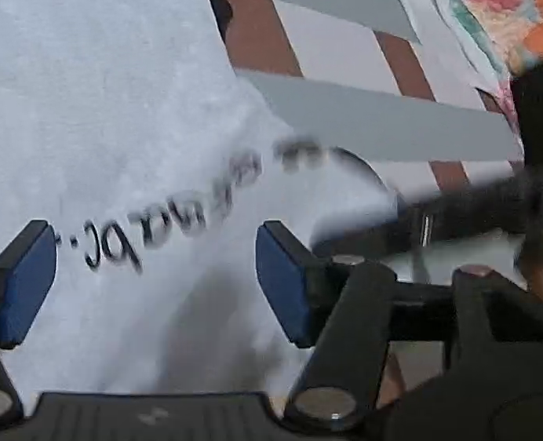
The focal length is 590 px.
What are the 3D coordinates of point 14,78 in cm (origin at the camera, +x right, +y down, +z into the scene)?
(-10.8, -5.9, 22.6)

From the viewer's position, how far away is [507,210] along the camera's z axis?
0.192 meters

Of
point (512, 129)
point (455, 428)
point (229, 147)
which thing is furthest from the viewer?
point (512, 129)

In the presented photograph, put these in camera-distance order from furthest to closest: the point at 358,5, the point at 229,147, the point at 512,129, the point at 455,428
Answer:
the point at 512,129 > the point at 358,5 > the point at 229,147 > the point at 455,428

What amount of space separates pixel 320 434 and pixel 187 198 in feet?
0.696

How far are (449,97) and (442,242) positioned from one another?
42.6 cm

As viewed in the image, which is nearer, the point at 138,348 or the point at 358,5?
the point at 138,348

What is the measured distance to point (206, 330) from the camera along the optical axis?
0.822ft

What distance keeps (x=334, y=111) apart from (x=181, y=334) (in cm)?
22.2

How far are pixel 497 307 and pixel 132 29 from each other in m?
0.250

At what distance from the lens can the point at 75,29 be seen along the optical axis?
0.852ft

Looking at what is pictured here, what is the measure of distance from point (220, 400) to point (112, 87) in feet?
0.741

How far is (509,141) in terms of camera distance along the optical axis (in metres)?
0.667

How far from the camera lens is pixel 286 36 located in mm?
406

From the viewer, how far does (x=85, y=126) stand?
247 millimetres

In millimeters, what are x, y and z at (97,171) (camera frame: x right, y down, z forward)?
(-74, -20, 244)

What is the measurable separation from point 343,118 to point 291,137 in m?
0.078

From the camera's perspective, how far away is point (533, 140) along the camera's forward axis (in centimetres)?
28.1

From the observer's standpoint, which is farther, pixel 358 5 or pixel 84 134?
pixel 358 5

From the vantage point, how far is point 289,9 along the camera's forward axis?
1.394 ft

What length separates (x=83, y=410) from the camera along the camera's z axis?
6.4 centimetres

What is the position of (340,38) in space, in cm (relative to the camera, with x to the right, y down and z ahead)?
(6.0, -14.6, 46.4)

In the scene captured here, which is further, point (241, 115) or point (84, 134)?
point (241, 115)
